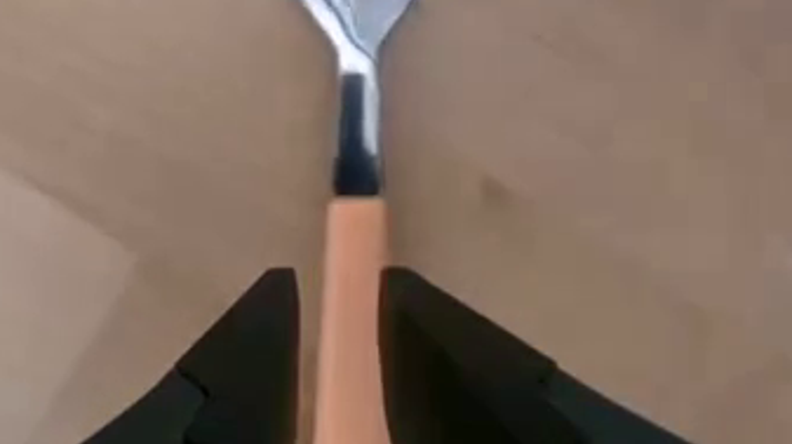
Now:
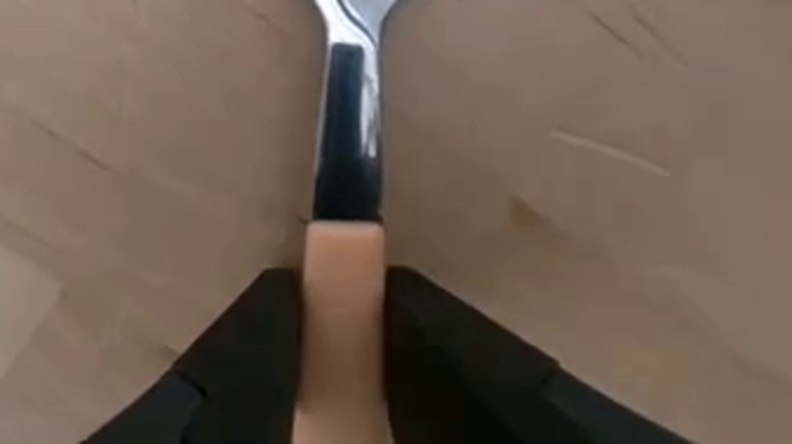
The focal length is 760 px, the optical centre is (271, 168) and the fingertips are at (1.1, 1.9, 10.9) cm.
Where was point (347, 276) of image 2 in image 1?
[360, 243]
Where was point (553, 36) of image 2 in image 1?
[510, 53]
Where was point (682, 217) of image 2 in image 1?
[620, 190]
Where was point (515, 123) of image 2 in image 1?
[484, 118]
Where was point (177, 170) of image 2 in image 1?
[225, 163]
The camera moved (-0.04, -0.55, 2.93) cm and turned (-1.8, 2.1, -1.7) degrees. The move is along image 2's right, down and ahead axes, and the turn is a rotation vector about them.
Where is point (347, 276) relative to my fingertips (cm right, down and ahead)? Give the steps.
In image 1: (360, 243)
Lens distortion: small
With the camera's turn undone = (360, 243) rotated by (1.8, -2.1, 1.7) degrees = (330, 221)
Disparity in y = 221 − 276 = -55 px
Pixels from centre = 221 − 168 = 53 px
Depth = (focal length × move down − pixels from centre × move ahead) ÷ disparity = (760 × (-0.55) − 53 × 2.93) ÷ (-55) = (-418 − 155.29) ÷ (-55) = -573.29 ÷ (-55) = 10.4 cm
Right of the camera = (x − centre x) × depth ÷ focal length = (347 − 271) × 10.4 ÷ 760 = 1.0 cm
Down from the camera = (y − centre y) × depth ÷ focal length = (276 − 168) × 10.4 ÷ 760 = 1.5 cm
From the fingertips = (right, down, depth) − fingertips = (1.0, 1.5, 10.4) − (1.1, 1.9, 10.9) = (-0.1, -0.4, -0.5) cm
Between the fingers? yes
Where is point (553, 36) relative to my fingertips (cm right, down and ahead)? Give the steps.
In image 1: (510, 53)
Lens distortion: small
With the camera's turn undone = (510, 53) rotated by (1.8, -2.1, 1.7) degrees = (484, 37)
Disparity in x = 484 − 553 = -69 px
Pixels from centre = 484 − 271 = 213 px
Depth = (focal length × move right − pixels from centre × move ahead) ÷ disparity = (760 × (-0.04) − 213 × 2.93) ÷ (-69) = (-30.4 − 624.09) ÷ (-69) = -654.49 ÷ (-69) = 9.5 cm
Right of the camera = (x − centre x) × depth ÷ focal length = (553 − 271) × 9.5 ÷ 760 = 3.5 cm
Down from the camera = (y − centre y) × depth ÷ focal length = (36 − 168) × 9.5 ÷ 760 = -1.6 cm
From the fingertips = (right, down, depth) − fingertips = (3.5, -1.6, 9.5) − (1.1, 1.9, 10.9) = (2.4, -3.5, -1.4) cm
Between the fingers? no
